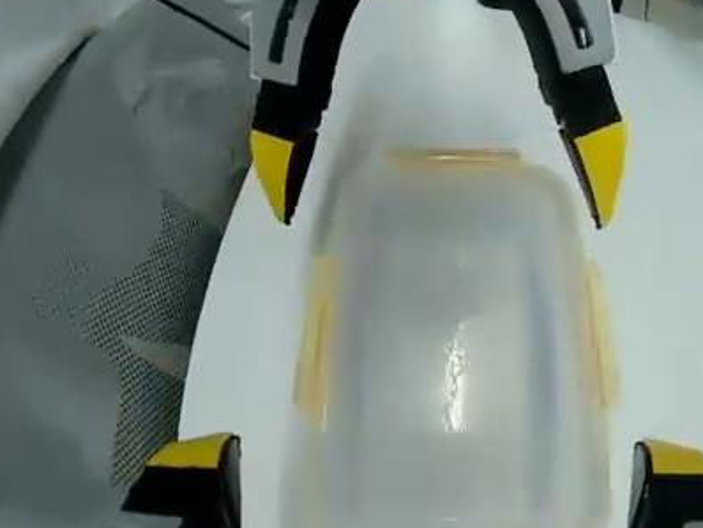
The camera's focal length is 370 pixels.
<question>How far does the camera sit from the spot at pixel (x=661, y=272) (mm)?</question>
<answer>Roughly 187 millimeters from the viewpoint.</answer>
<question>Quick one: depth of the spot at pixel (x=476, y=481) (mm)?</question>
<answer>Approximately 160 millimeters.</answer>
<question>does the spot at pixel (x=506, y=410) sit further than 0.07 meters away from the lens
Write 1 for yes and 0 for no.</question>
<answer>1</answer>
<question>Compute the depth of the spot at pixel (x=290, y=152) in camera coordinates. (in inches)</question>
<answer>Maybe 5.9 inches.</answer>
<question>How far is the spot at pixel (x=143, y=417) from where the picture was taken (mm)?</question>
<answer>It's 213 millimeters away.</answer>
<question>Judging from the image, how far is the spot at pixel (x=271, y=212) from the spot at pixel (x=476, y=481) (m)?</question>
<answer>The distance is about 0.220 meters.</answer>
